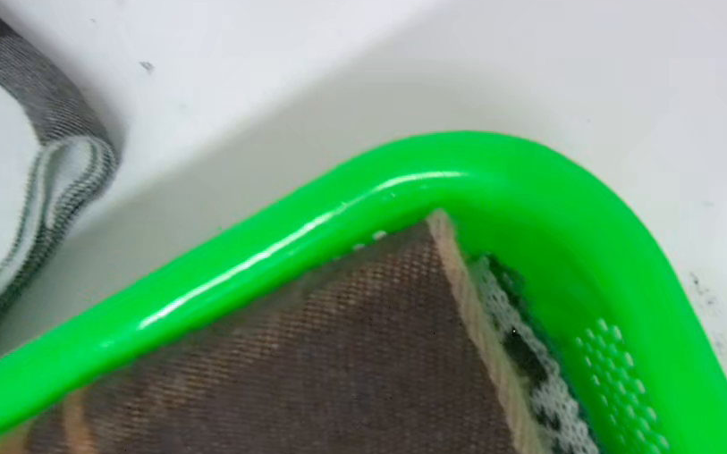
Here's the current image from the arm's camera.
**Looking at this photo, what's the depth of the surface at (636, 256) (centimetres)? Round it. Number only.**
14

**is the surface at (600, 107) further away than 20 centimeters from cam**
Yes.

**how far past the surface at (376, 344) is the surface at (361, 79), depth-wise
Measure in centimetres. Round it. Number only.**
12

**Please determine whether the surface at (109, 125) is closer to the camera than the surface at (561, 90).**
No.

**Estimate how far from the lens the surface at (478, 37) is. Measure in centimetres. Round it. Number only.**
27

